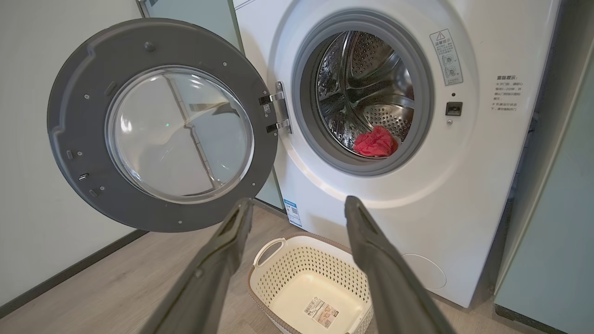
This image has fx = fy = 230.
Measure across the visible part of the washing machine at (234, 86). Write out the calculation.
Real size: about 71.4 cm
Edge pixels: (76, 49), (519, 155)
Apparent size = sqrt((519 - 76)^2 + (155 - 49)^2) = 456 px
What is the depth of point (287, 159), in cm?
69.5
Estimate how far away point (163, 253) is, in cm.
95.8
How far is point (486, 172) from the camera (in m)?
0.350
